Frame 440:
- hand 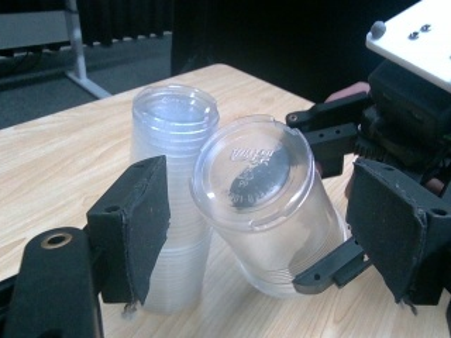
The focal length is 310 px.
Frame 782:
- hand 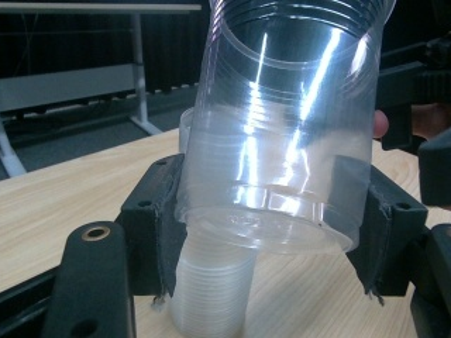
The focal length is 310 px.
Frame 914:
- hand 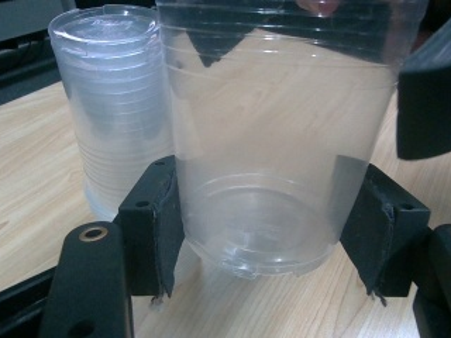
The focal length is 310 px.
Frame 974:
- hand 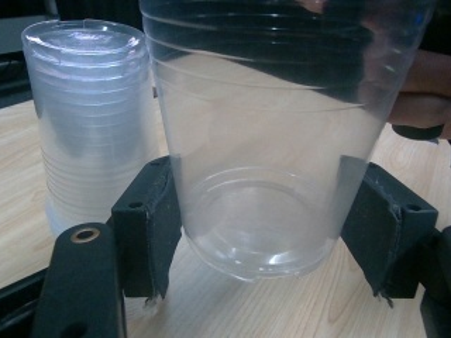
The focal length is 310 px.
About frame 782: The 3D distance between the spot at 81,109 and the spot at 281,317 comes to 210.6 cm.
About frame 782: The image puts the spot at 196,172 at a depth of 8.0 cm.
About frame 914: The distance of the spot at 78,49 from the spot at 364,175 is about 11.5 cm.
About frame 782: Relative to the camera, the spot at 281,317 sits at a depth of 27.6 cm.
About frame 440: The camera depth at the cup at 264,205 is 11.1 cm.
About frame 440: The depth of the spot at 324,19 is 104.4 cm.
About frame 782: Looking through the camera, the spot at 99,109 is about 210.1 cm away.
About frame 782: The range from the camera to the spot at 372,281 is 7.7 cm.
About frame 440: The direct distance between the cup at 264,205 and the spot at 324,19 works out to 112.2 cm.
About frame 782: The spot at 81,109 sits 204.5 cm from the camera.
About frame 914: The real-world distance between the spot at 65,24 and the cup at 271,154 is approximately 11.5 cm.
